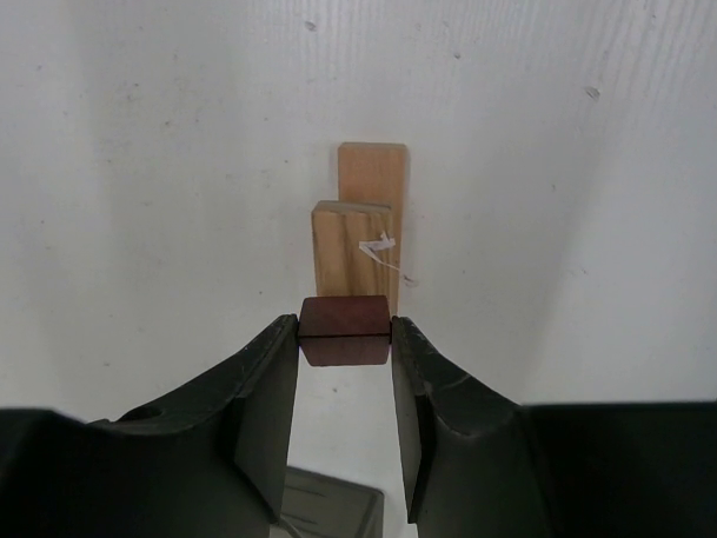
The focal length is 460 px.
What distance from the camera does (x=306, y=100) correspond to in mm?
209

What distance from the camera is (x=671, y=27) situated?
18.1cm

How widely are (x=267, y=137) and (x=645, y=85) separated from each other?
16.6 cm

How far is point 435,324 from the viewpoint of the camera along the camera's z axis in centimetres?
25.2

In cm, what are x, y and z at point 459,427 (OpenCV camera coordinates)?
(1.4, 2.1, 6.1)

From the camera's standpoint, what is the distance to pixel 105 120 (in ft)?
0.73

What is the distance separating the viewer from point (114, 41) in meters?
0.21

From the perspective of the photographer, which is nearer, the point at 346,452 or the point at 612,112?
the point at 612,112

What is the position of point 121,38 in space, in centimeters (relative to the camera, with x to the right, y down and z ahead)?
(-10.6, -10.3, 20.6)

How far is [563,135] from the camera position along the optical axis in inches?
8.00

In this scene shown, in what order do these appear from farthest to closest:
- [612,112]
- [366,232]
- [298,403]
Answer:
[298,403], [612,112], [366,232]

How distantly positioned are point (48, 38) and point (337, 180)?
145 mm

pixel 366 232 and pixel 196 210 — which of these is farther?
pixel 196 210

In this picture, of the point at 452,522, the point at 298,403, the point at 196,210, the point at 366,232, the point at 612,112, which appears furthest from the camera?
the point at 298,403

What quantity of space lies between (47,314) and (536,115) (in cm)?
29.4

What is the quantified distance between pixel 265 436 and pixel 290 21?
17.1cm

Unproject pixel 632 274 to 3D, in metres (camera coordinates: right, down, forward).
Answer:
(0.137, 0.003, 0.227)

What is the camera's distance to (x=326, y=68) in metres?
0.20

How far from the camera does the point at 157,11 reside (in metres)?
0.20

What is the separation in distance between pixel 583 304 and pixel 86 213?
0.27 metres

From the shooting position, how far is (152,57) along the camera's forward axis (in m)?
0.21

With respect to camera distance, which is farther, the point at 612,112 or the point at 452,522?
the point at 612,112

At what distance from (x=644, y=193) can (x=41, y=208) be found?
30.5cm
